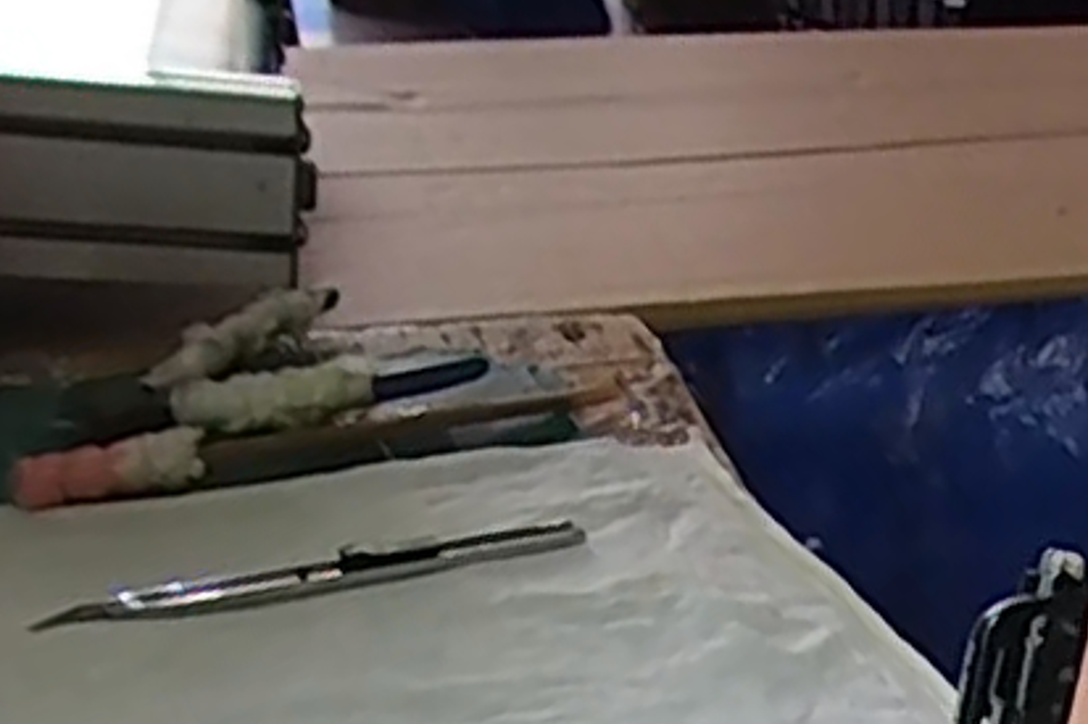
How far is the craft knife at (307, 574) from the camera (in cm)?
43.4
